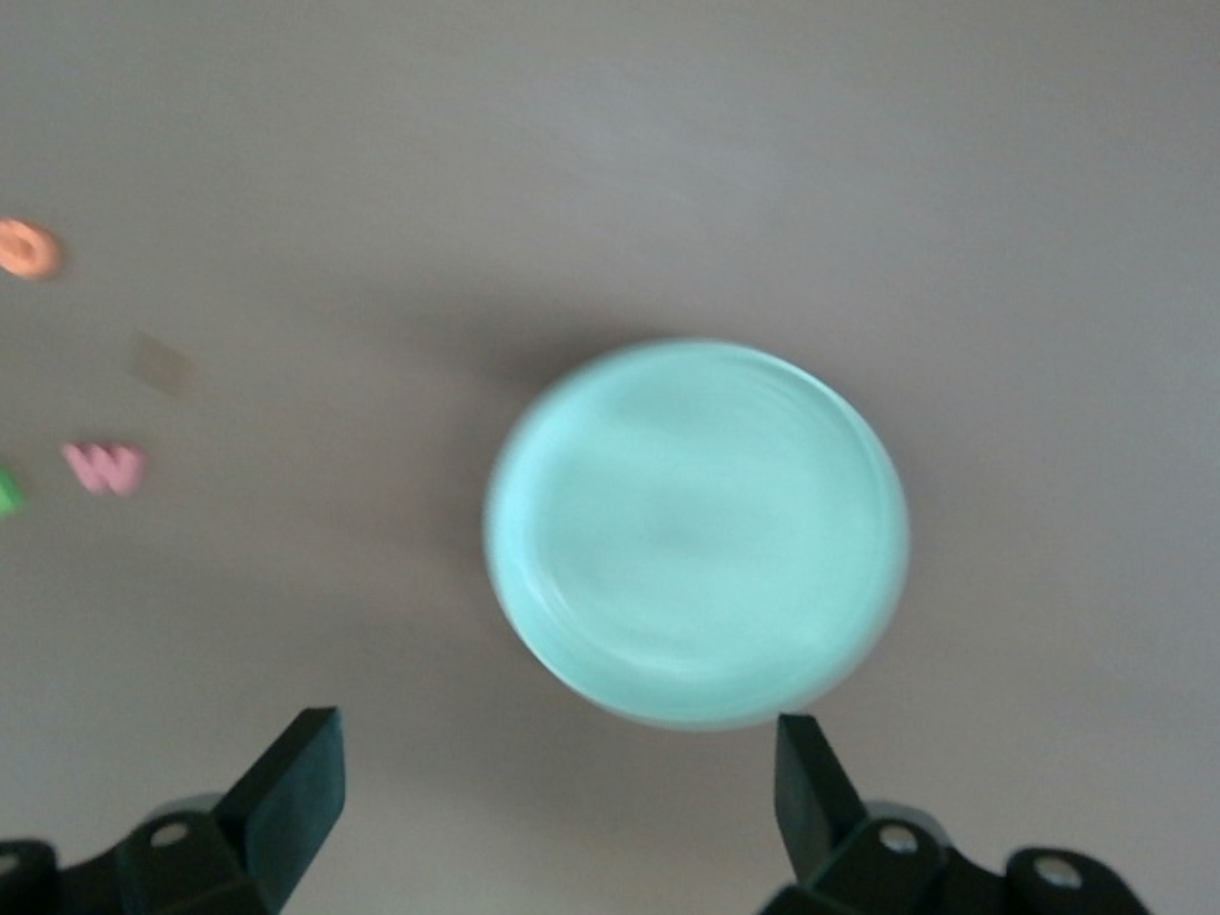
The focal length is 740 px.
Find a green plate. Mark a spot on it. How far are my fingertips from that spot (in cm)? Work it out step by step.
Where the fingertips would meet: at (566, 729), depth ≈ 16.4 cm
Green plate: at (698, 534), depth ≈ 37.2 cm
Forward = object depth - fingertip depth = 37.2 - 16.4 = 20.8 cm
Right of the fingertips ≈ 5.3 cm
Down from the fingertips ≈ -2.2 cm
Total distance = sqrt(forward^2 + right^2 + down^2) = sqrt(20.8^2 + 5.3^2 + (-2.2)^2) = 21.6 cm
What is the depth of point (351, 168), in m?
0.34
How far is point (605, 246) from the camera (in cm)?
34.2
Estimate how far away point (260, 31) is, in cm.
32.4
